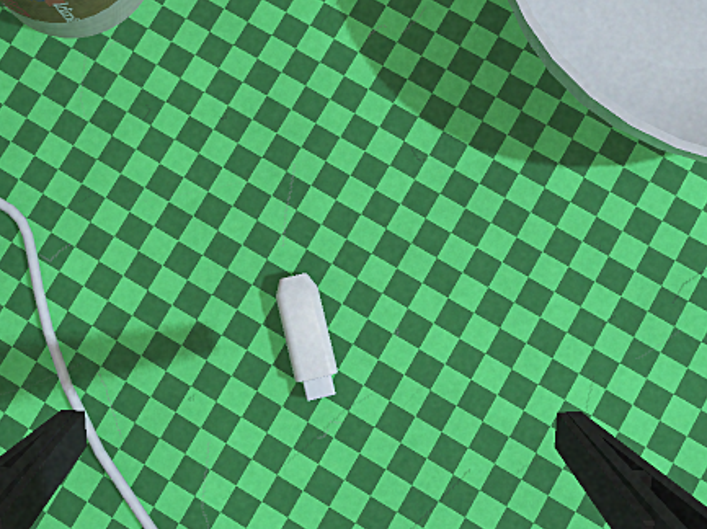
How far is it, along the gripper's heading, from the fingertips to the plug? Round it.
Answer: 10 cm
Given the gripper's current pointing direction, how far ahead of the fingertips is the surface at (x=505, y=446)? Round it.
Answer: 10 cm
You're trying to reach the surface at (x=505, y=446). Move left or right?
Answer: right
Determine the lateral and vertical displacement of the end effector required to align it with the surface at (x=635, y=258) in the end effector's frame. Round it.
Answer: right by 12 cm; up by 1 cm
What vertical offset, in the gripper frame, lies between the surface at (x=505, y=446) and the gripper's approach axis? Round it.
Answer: down by 5 cm
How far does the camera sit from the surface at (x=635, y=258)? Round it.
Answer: 28 cm
